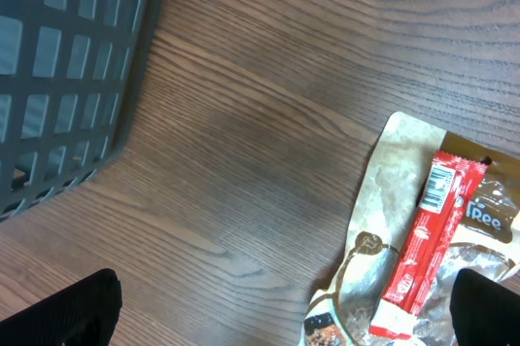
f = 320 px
Prompt: Would panning the wrist camera slightly left bring the snack bag at column 519, row 210 nearer the image centre?
Response: no

Prompt: If I rotate the picture 90 degrees clockwise, is the gripper above or below the red stick pack at column 455, row 178?
Response: above

Prompt: Quick one, camera's view: which side of the red stick pack at column 455, row 178 is closer to the gripper, right or left?
Response: left

